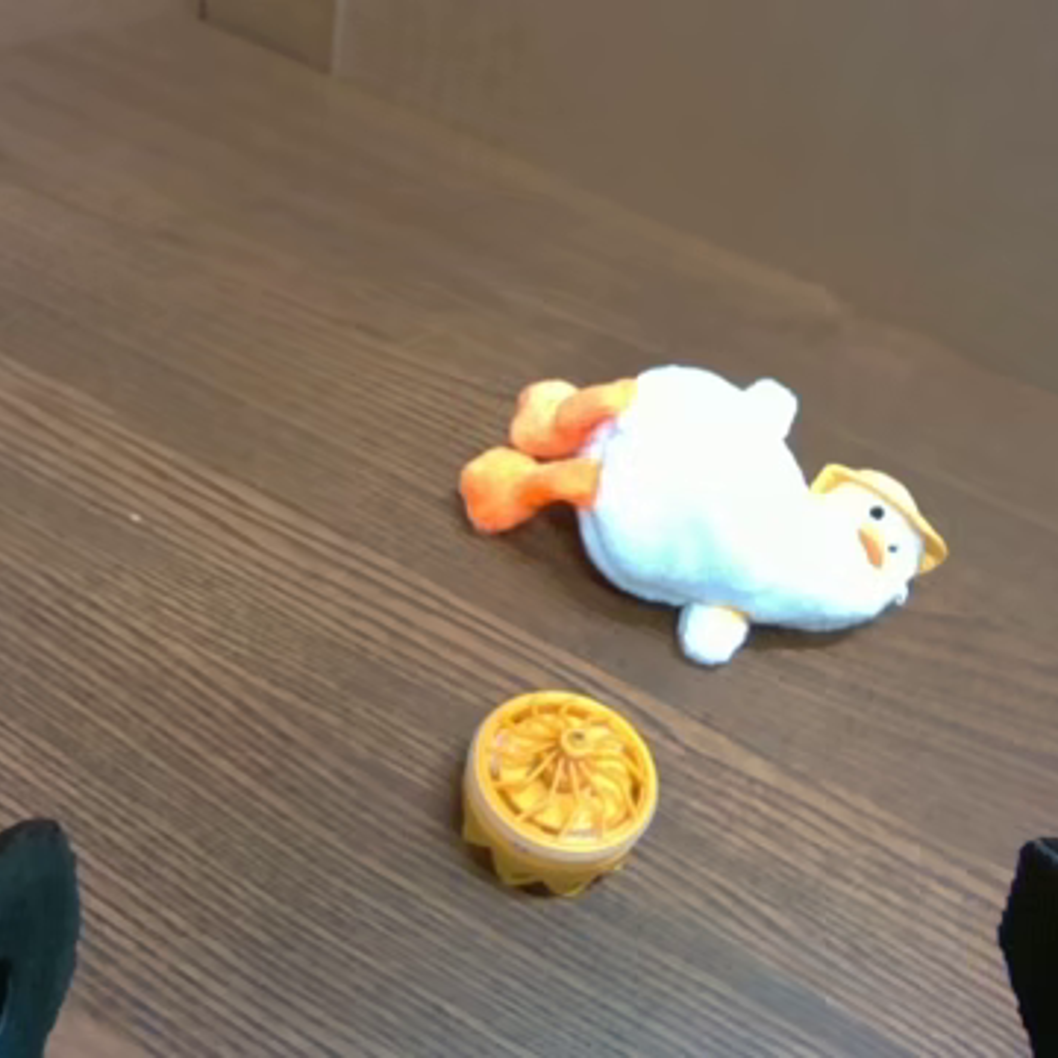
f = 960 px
Suppose a straight sweep across the picture passes the yellow round toy and then the white plush duck. Does it end on the right or left side? right
If I drag the white plush duck straight toward the yellow round toy, which way does it move in the image, right or left? left
